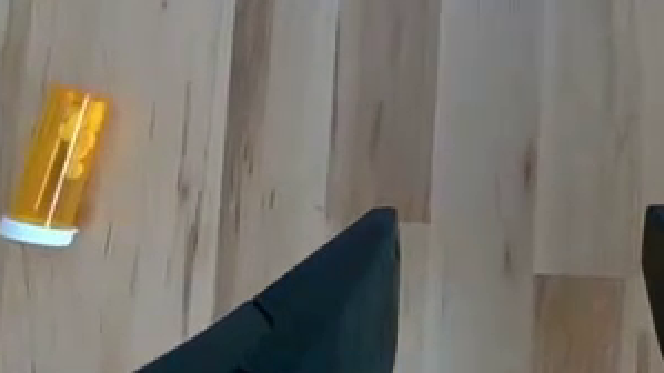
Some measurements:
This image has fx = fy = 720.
Estimate how far from the lens the surface at (x=23, y=112) is.
Answer:
around 12.9 inches
depth of the surface at (x=396, y=140)
Answer:
around 11.8 inches
how far is it the surface at (x=23, y=112) to the surface at (x=567, y=140)
Answer:
around 9.0 inches
How far off is the surface at (x=38, y=305) from whoever took this picture?
Answer:
around 12.9 inches
Tell me the distance from the viewpoint to the surface at (x=161, y=278).
Answer:
around 12.5 inches
What's the camera's distance to the surface at (x=449, y=296)?
Answer:
around 11.7 inches
Quick check: how far is the surface at (x=396, y=140) from the surface at (x=38, y=305)?
Answer:
around 6.3 inches
